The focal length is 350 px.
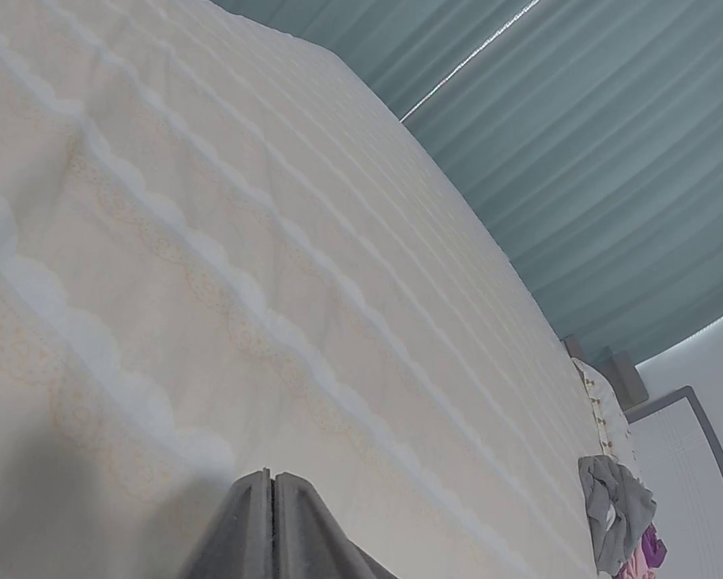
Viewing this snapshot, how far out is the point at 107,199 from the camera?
0.421ft

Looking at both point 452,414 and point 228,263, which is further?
point 452,414

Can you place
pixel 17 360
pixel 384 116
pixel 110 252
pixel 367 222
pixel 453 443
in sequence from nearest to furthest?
pixel 17 360 → pixel 110 252 → pixel 453 443 → pixel 367 222 → pixel 384 116

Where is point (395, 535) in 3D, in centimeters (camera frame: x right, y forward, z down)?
(2.4, 16.5, 12.9)

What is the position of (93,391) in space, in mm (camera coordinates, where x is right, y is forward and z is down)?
(-85, 88, 33)

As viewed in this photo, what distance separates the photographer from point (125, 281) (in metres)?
0.118

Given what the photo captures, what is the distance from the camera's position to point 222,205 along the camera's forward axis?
0.191 metres

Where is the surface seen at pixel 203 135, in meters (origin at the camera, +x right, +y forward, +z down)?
(-0.107, 0.217, -0.110)

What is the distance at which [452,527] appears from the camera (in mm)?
207

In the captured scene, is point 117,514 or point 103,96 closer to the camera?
point 117,514

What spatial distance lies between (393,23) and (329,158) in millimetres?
1274

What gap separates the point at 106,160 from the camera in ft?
0.455

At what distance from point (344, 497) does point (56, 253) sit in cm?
16.5

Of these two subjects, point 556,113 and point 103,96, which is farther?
point 556,113

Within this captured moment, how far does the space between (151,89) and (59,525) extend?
264mm

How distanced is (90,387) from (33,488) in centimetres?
3.7

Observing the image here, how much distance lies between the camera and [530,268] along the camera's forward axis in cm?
160.0

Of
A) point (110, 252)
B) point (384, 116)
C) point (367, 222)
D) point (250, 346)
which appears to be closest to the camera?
point (110, 252)

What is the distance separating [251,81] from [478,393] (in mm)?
413

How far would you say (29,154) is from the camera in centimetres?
10.4

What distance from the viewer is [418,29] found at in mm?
1231

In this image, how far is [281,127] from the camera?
33.2 cm

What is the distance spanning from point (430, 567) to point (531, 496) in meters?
0.235
